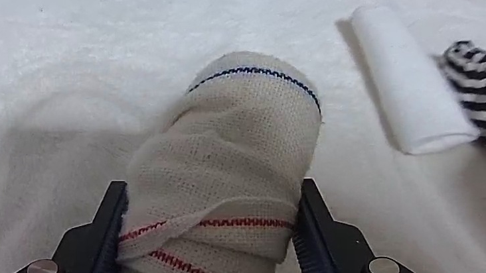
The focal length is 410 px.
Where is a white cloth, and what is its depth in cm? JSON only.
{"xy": [215, 185], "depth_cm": 9.3}
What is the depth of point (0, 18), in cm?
24.1
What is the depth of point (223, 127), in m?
0.104
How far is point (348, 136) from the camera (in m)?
0.197
